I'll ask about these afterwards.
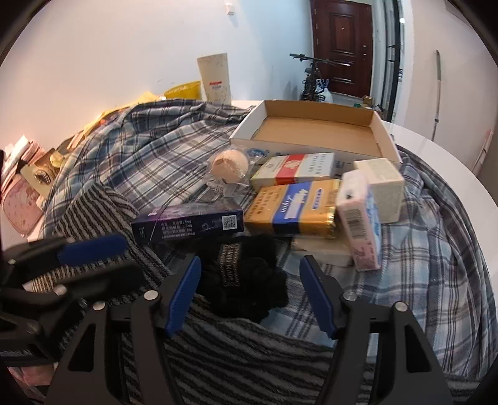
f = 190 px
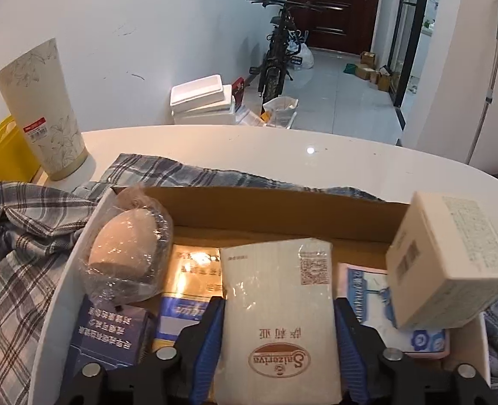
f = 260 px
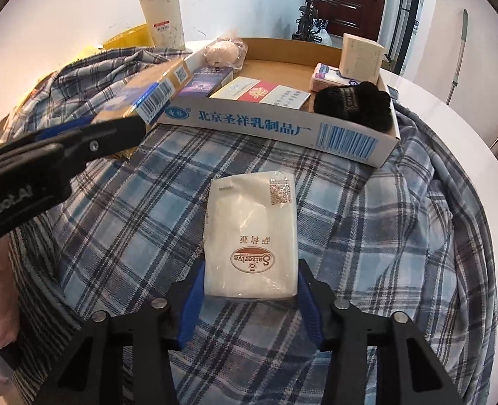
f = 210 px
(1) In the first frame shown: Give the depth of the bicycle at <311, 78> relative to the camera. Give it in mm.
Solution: 1879 millimetres.
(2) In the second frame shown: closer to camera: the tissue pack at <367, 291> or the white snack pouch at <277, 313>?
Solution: The white snack pouch.
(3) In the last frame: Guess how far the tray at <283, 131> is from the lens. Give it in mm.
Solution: 165 millimetres.
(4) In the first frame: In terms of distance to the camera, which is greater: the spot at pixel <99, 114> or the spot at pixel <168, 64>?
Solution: The spot at pixel <168, 64>.
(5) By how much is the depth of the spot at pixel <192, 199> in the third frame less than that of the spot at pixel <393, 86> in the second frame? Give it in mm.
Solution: 1886 millimetres.
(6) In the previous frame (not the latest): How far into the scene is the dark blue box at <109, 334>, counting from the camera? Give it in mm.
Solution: 121 millimetres.
